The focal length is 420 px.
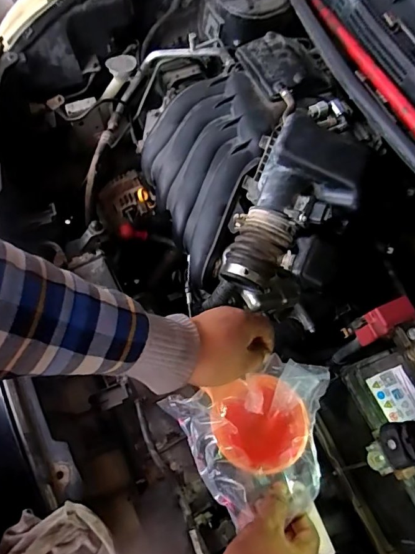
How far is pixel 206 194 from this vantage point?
713 mm

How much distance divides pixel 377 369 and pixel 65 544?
16.34 inches

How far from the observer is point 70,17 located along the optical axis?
0.841m

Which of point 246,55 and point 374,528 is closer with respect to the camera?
point 374,528

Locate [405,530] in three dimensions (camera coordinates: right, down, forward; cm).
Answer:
(26.5, 33.8, 54.2)

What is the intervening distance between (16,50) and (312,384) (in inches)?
32.17

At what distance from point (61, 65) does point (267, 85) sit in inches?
17.44

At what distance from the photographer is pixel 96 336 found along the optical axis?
0.328 m

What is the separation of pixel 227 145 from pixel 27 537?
62.2 cm

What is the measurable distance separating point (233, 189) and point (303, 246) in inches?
7.30

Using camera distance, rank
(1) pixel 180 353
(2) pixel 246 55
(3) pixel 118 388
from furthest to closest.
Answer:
(2) pixel 246 55 > (3) pixel 118 388 > (1) pixel 180 353

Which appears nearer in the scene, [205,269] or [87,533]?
[87,533]

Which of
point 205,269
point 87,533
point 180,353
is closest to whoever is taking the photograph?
point 180,353

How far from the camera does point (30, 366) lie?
1.026 feet

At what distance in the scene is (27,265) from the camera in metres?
0.307

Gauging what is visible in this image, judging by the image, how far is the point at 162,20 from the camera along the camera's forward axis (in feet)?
3.185

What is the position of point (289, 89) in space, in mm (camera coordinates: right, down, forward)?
(140, -319, 719)

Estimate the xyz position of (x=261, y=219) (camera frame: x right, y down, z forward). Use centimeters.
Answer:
(7.3, -7.8, 56.8)

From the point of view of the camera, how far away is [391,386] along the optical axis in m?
0.524

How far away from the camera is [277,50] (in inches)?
30.26

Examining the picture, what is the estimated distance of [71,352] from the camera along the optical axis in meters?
0.319

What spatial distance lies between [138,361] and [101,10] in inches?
31.46

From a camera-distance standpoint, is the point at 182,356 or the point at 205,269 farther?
the point at 205,269
